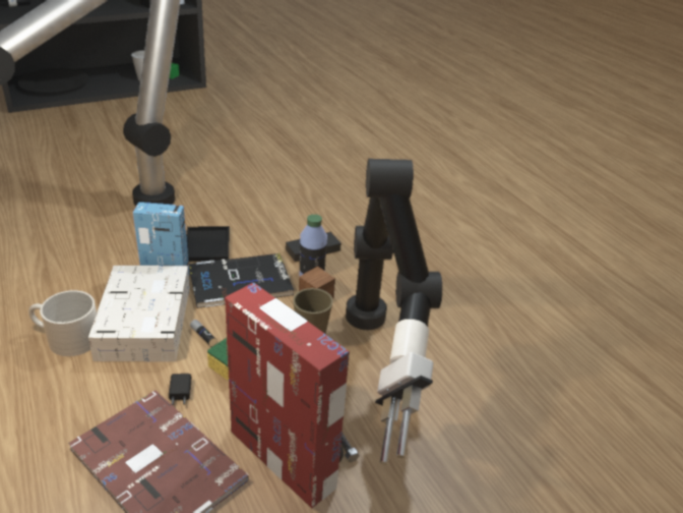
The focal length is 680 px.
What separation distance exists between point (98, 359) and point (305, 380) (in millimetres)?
506

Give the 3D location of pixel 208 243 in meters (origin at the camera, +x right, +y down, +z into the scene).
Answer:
(-0.294, -0.028, 1.489)

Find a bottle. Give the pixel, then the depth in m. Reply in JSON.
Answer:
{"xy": [312, 245], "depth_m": 1.350}

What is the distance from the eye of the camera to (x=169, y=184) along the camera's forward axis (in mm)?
1628

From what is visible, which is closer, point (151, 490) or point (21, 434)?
point (151, 490)

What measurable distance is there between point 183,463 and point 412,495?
0.341 m

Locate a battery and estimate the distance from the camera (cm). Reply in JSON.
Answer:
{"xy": [203, 333], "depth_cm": 122.8}

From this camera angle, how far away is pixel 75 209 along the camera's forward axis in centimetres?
157.8

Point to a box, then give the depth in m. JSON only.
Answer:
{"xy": [140, 315], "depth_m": 1.197}

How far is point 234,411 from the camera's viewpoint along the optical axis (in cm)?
102.9

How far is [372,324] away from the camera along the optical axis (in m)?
1.279

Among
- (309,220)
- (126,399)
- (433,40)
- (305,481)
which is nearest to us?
(305,481)

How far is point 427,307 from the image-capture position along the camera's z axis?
3.481 feet

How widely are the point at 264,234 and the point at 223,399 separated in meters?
0.506

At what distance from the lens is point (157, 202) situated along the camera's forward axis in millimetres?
1574

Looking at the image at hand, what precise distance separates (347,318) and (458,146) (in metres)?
0.873

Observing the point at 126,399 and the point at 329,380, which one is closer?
the point at 329,380

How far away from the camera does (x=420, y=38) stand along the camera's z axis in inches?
110.27

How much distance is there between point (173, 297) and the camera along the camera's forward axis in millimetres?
1243

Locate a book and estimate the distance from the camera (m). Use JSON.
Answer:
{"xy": [158, 460], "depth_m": 0.998}

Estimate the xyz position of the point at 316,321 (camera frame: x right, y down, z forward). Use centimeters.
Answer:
(-4.4, 11.3, 118.9)
